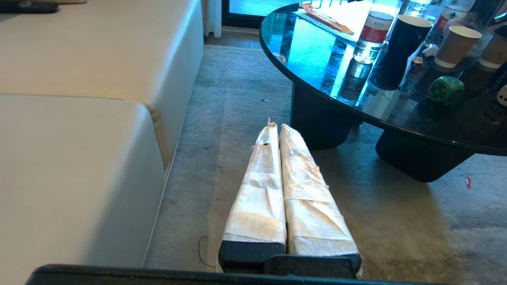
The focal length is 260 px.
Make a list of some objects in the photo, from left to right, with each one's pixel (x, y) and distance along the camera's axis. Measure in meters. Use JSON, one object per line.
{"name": "beige leather sofa", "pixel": [95, 95], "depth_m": 0.527}
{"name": "white curtain", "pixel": [211, 19], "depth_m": 1.697}
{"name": "orange snack wrapper", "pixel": [312, 11], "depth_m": 0.966}
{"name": "clear plastic water bottle", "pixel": [382, 13], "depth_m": 0.620}
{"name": "black paper cup", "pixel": [408, 33], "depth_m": 0.692}
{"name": "green dice", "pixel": [445, 90], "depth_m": 0.565}
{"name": "brown paper cup", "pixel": [458, 40], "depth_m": 0.687}
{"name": "brown paper cup", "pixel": [494, 54], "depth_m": 0.752}
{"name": "white dice", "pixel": [502, 95], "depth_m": 0.612}

